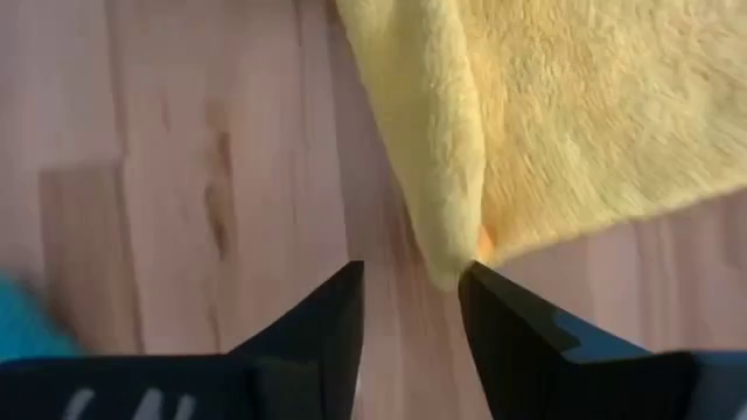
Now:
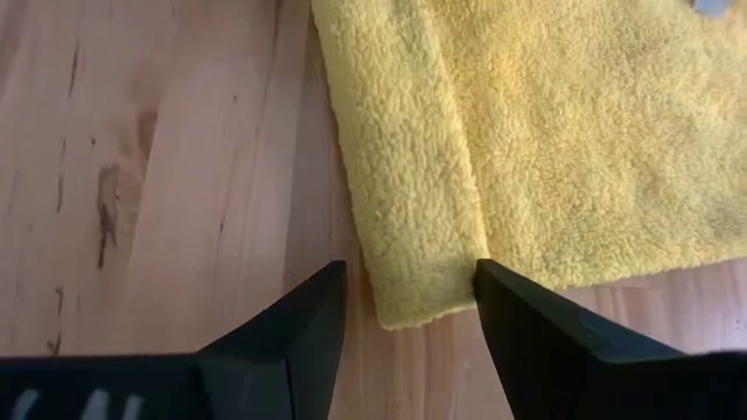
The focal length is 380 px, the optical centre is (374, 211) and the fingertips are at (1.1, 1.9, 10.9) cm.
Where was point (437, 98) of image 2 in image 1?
[449, 87]
